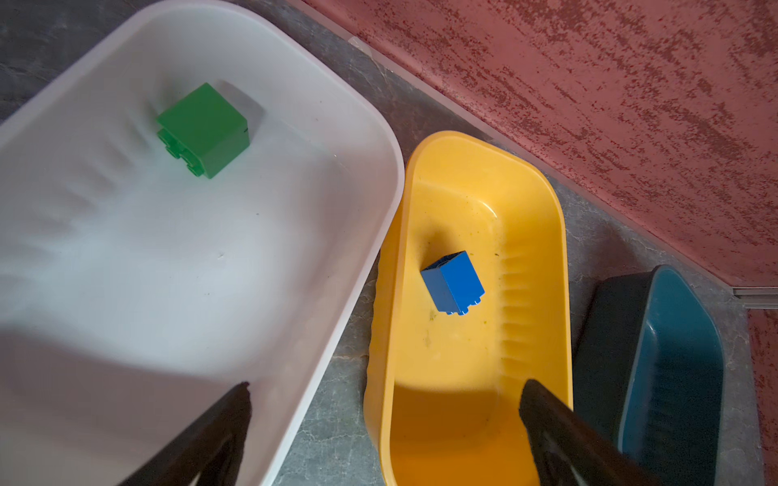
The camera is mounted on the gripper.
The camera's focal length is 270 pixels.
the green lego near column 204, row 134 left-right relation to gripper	Left.
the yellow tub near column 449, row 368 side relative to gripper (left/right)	Right.
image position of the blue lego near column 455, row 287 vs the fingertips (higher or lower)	Higher.
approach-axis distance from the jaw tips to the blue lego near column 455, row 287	4.8 inches.
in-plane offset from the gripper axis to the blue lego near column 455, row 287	Right: 2.3 inches, down: 1.8 inches.
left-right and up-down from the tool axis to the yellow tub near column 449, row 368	Right: 2.4 inches, down: 4.7 inches.
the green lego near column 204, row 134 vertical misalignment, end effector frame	Up: 2.6 inches.
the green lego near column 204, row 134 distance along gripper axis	4.6 inches.
